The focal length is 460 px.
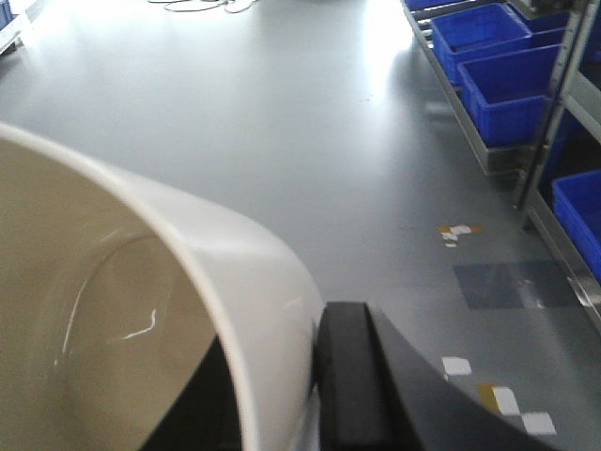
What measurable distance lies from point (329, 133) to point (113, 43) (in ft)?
5.745

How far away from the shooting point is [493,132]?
150.3 cm

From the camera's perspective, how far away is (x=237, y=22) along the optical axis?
10.228 ft

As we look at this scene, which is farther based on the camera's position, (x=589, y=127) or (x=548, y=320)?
(x=548, y=320)

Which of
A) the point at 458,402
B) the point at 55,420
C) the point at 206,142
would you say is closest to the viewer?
the point at 458,402

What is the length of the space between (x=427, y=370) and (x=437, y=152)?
74.26 inches

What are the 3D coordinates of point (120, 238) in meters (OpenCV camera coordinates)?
(-0.063, 0.010, 0.163)

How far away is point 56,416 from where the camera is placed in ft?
0.537

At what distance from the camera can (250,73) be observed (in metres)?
2.528

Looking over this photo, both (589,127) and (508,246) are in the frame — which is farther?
(508,246)

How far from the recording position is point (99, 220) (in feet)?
0.509

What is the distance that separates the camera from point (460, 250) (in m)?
1.472

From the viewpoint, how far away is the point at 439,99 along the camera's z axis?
2.206 m

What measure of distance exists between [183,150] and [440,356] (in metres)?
1.337

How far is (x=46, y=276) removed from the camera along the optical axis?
160mm

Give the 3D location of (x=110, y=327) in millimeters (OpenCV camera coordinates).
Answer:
(-69, 44, 171)

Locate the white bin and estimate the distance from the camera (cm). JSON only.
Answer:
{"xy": [225, 244], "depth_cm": 9.6}

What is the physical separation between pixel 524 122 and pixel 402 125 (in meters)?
0.637
